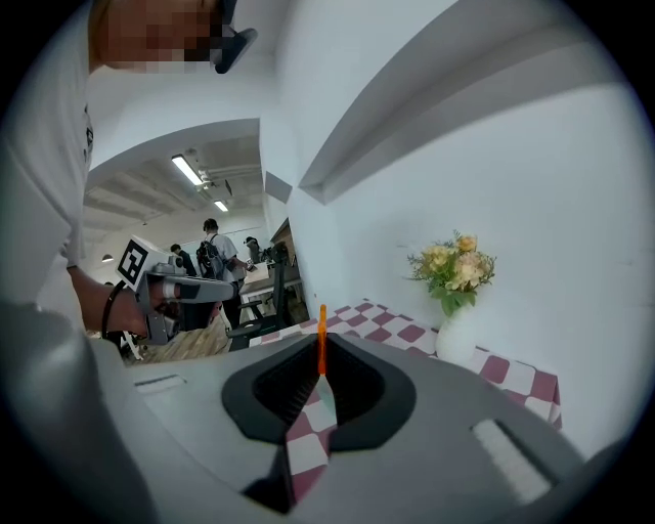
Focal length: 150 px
Prompt: Checking: how far is the stick @ (322,333) from my camera right now? Roughly is fine.
Response: 0.11 m

Prompt: Next: the spot at (209,166) or the spot at (343,189), which is closer to the camera?
Response: the spot at (343,189)

Prompt: Give me the range from the camera to the spot at (300,159). Roughly is fine.
Response: 0.78 m

Prompt: Checking: how far is the spot at (246,339) from my camera right now? Roughly is fine.
Response: 1.09 m

Prompt: Say which is nearer to the lens: the spot at (285,255) or the spot at (268,180).
Response: the spot at (268,180)

Prompt: Depth of the spot at (320,302) from the viewer? Roughly is fine.
Response: 1.06 m

Prompt: Say how far the spot at (343,189) is from the stick @ (322,333). Roughly is fine.
Response: 0.79 m

